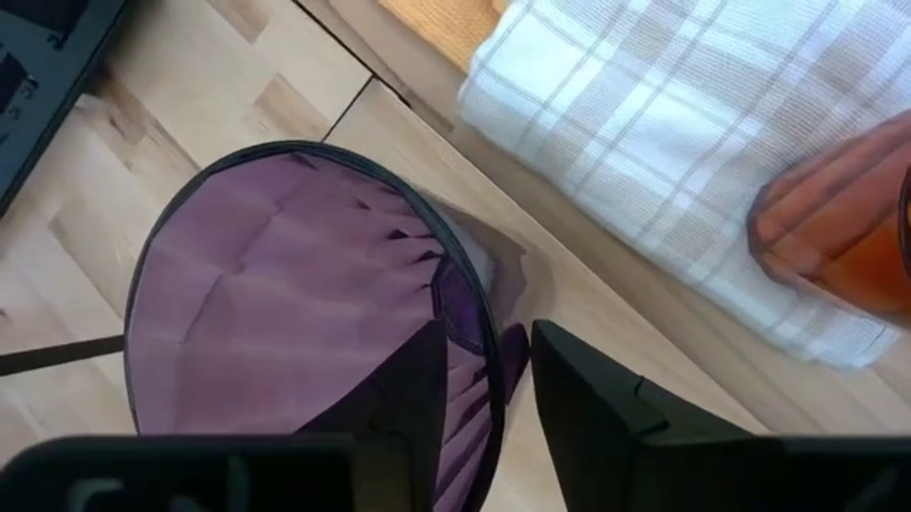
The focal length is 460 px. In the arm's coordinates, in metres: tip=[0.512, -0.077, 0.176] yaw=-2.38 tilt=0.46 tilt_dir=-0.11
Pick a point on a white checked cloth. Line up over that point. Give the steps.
White checked cloth: at (659, 100)
Spot straight below the gripper: (548, 291)
Gap right in the image: about 0.052 m
Gap up in the image: about 0.095 m
Image right, in the arm's axes = (cos(yaw), sin(yaw)) = (cos(-2.38), sin(-2.38)) = (-0.724, -0.690)
Image up, in the arm's axes = (-sin(yaw), cos(yaw)) = (0.690, -0.724)
Move = gap right * image right + gap up * image up = 0.052 * (-0.724, -0.690) + 0.095 * (0.690, -0.724) = (0.028, -0.105) m
Goal = tip + move = (0.512, -0.077) + (0.028, -0.105) = (0.540, -0.182) m
Distance to move = sqrt(0.028^2 + (-0.105)^2) = 0.109 m
Lined up before the move (within 0.02 m)? 0.109 >= 0.02, so no
